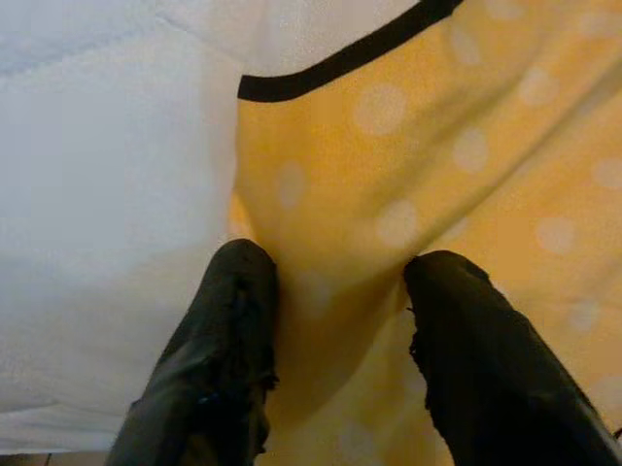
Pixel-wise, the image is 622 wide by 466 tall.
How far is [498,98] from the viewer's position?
0.279 ft

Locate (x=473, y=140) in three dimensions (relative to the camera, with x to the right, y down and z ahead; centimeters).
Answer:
(3.5, -1.9, 8.5)

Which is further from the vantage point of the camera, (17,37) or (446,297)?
(17,37)

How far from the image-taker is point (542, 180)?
9.7 centimetres

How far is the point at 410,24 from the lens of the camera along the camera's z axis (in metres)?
0.080

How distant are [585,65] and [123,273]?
13.1cm

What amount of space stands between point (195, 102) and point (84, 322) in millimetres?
73

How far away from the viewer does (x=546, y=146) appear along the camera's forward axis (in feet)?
0.311

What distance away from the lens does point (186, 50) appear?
11.2cm

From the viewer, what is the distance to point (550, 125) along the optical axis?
94mm

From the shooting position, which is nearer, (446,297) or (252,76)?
(446,297)

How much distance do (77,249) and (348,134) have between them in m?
0.084

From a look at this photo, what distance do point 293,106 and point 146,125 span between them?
49mm

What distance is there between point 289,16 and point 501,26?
45mm

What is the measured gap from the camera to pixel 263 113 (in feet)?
0.309

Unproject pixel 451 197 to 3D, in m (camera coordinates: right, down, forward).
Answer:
(0.031, -0.007, 0.087)

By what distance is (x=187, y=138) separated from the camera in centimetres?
10.9

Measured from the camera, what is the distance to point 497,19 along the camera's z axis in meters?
0.081

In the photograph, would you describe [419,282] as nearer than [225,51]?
Yes

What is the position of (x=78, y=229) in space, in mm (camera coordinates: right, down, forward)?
(-65, 0, 111)

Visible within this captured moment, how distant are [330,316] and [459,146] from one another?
4.7 centimetres
